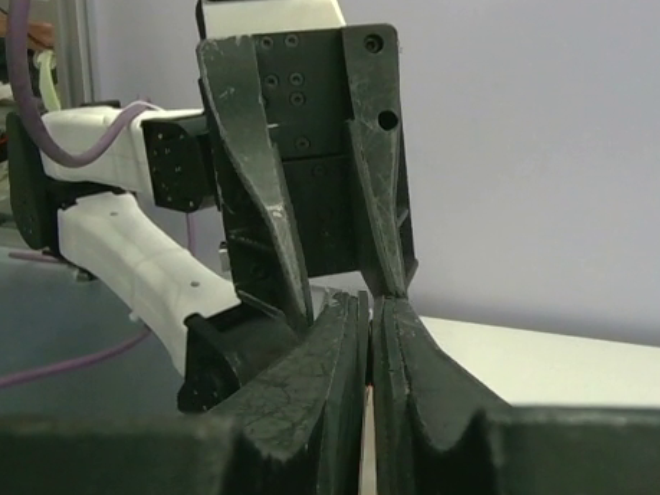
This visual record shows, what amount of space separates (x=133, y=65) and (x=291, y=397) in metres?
0.679

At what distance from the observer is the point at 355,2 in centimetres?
61.2

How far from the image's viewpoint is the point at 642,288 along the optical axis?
697 mm

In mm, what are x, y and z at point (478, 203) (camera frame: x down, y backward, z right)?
(-49, -685, 166)

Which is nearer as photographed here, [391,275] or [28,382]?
[391,275]

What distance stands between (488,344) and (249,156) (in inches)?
20.95

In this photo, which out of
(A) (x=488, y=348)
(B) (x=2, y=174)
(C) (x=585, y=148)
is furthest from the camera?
(B) (x=2, y=174)

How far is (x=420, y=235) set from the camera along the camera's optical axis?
2.345 ft

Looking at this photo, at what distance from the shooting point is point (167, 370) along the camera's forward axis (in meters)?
0.617

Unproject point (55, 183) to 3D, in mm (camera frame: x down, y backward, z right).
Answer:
(-54, -543, -229)

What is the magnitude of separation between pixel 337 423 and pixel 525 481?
56 mm

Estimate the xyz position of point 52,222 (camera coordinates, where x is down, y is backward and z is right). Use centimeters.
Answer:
(-2.2, -55.2, -23.5)

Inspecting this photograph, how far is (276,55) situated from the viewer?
0.771 feet

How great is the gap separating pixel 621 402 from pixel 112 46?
655 mm

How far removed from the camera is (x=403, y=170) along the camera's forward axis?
23.9cm

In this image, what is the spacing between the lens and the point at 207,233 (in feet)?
2.445

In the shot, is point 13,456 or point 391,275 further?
point 391,275

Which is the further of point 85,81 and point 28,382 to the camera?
point 85,81

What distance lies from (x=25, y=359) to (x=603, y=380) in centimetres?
57.9

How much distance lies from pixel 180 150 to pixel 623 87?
459mm

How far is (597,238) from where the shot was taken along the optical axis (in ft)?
2.227

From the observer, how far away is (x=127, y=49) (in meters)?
0.691

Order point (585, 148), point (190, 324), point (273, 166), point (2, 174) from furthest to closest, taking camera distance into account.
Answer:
1. point (2, 174)
2. point (585, 148)
3. point (190, 324)
4. point (273, 166)
